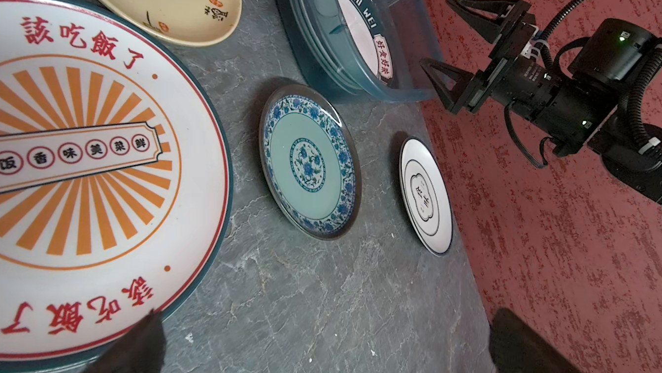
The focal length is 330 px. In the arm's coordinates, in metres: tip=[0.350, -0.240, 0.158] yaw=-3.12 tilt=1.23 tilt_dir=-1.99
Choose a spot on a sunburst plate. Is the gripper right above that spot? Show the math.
Sunburst plate: pixel (54, 162)
Spot straight below the gripper: (109, 347)
Gap right in the image ≈ -0.054 m
Gap up in the image ≈ 0.078 m
Image right, in the arm's axes = (cos(yaw), sin(yaw)) = (cos(-3.12), sin(-3.12)) = (-1.000, -0.022)
Image up, in the arm's axes = (-sin(yaw), cos(yaw)) = (0.022, -1.000)
Move = gap right × image right + gap up × image up = -0.054 × (-1.000, -0.022) + 0.078 × (0.022, -1.000) = (0.056, -0.077) m
New position = tip + move = (0.350, -0.240) + (0.056, -0.077) = (0.406, -0.317) m
Distance to move = √(0.056² + (-0.077)²) = 0.095 m
Lined up (within 0.02 m)? 0.095 ≥ 0.02, so no
